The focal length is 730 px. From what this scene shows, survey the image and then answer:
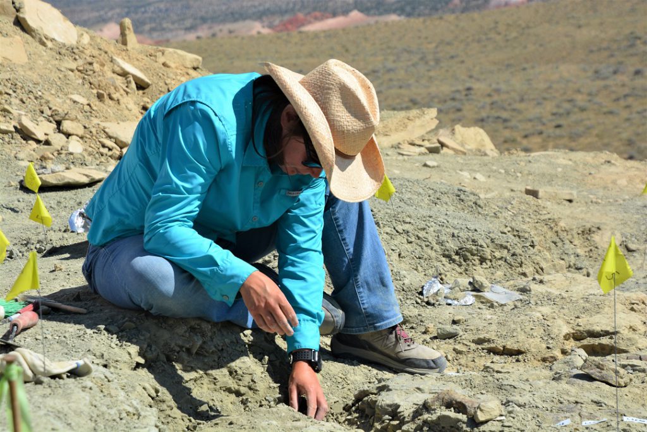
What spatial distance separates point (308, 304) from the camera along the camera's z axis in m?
2.65

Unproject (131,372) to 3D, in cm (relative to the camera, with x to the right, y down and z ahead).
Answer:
(-65, 53, 246)

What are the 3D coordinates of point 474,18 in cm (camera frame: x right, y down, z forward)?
(702, -921, 3394)

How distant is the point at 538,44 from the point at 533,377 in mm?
25261

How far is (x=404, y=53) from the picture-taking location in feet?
92.8

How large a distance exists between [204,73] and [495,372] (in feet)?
21.4

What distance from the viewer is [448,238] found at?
462 centimetres

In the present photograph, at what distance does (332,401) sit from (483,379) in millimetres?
594

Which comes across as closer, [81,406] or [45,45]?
[81,406]

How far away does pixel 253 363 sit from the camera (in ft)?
9.21

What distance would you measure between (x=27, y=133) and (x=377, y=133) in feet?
13.3

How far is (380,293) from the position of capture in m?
3.02

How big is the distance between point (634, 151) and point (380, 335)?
11802 mm

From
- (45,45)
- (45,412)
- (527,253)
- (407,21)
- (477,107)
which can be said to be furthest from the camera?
(407,21)

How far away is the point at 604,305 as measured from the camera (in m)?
3.61

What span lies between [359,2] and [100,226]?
51.2 m

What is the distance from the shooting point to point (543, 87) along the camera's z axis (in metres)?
19.9

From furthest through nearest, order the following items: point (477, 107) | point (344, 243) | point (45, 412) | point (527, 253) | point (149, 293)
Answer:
1. point (477, 107)
2. point (527, 253)
3. point (344, 243)
4. point (149, 293)
5. point (45, 412)

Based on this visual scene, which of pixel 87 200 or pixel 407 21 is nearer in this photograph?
pixel 87 200

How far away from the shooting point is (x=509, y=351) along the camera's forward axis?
3326 millimetres

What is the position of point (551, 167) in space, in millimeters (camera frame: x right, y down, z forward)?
(2480, -528, 7910)

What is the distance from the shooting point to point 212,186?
8.28 feet

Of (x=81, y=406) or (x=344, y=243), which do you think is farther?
(x=344, y=243)
